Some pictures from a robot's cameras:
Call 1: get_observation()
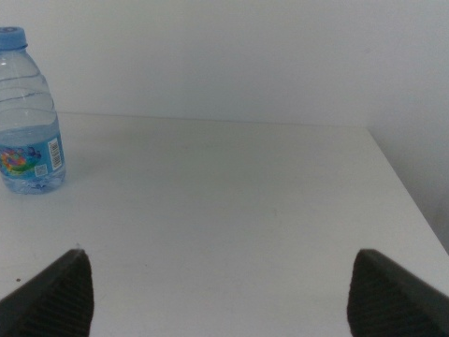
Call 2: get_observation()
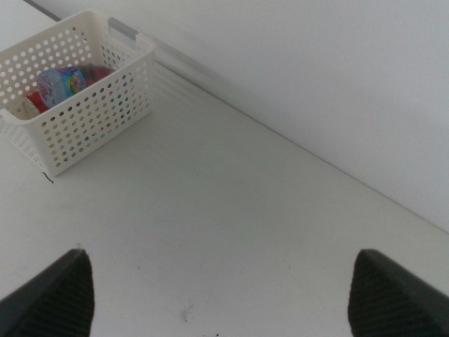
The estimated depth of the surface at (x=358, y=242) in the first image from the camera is 40.0 cm.
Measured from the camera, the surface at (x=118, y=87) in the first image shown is 60.6 cm away.
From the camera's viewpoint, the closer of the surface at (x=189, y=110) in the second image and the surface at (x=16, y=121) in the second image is the surface at (x=16, y=121) in the second image.
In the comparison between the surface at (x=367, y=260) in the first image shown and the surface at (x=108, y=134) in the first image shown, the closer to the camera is the surface at (x=367, y=260) in the first image shown.
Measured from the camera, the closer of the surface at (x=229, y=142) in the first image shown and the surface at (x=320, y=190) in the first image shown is the surface at (x=320, y=190) in the first image shown.
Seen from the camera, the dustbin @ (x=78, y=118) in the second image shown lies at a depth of 64.0 cm.
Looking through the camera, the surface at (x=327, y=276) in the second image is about 61.4 cm away.
